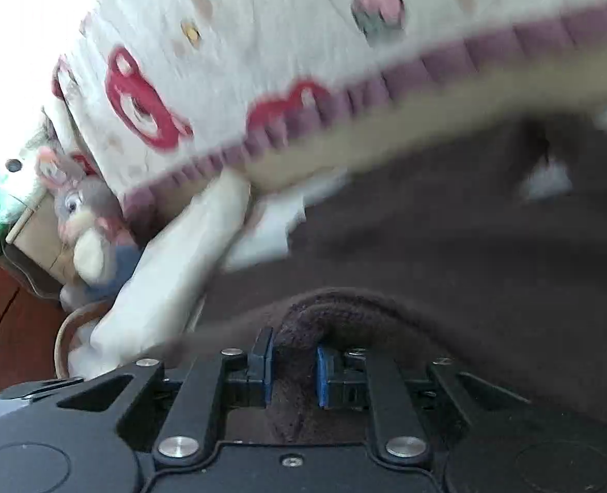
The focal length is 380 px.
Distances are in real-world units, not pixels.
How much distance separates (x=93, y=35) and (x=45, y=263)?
692 mm

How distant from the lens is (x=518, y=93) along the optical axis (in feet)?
1.209

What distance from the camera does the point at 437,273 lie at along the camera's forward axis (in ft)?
1.149

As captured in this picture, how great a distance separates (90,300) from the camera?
3.022 feet

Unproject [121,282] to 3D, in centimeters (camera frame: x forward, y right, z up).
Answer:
(86.0, -44.2, -8.7)

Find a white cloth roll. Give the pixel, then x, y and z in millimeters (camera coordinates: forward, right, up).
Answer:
(174,272), at (666, -232, -48)

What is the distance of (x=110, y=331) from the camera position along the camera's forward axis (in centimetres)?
68.5

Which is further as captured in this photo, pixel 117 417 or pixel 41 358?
pixel 41 358

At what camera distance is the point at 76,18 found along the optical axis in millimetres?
617

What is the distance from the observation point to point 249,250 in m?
0.669

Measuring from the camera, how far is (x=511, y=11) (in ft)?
0.958

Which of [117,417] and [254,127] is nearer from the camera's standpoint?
[117,417]

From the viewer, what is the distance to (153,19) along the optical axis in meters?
0.515

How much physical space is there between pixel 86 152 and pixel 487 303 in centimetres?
106.4

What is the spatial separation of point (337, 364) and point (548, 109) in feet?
1.392

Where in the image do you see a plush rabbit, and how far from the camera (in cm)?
(86,221), 91.6 cm

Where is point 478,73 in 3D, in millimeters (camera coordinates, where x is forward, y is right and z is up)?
(375, 200, 196)

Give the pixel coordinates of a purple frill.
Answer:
[371, 94]

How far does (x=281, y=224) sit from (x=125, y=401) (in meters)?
0.589

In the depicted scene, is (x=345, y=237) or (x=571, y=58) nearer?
(x=571, y=58)

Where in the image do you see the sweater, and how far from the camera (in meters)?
[529, 282], 0.263 meters
